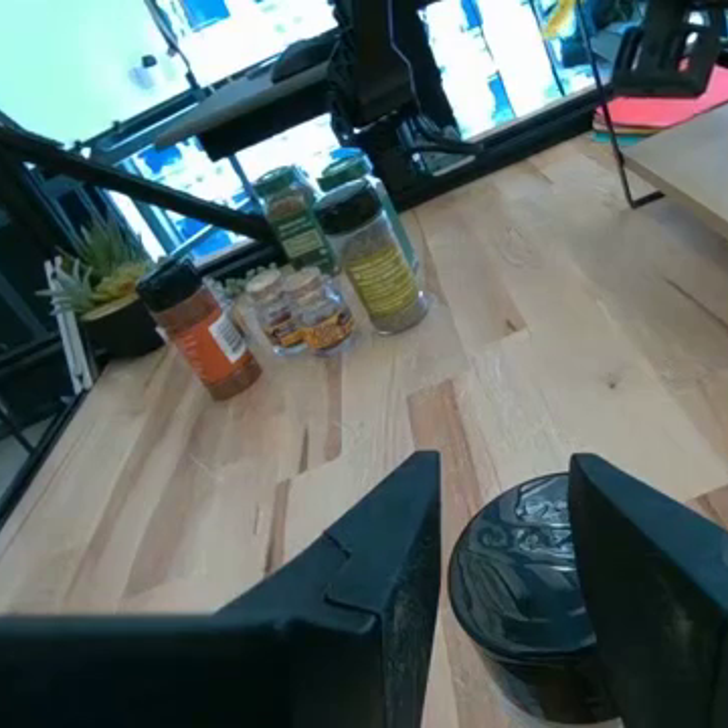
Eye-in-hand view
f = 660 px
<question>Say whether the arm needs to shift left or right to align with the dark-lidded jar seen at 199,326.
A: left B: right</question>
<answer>A</answer>
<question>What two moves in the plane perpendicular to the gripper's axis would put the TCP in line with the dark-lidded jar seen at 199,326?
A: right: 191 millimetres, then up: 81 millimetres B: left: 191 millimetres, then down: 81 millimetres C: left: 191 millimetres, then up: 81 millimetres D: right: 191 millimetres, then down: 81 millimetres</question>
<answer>B</answer>
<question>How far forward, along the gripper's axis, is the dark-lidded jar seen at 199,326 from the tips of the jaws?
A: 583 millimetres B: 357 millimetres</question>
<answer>B</answer>
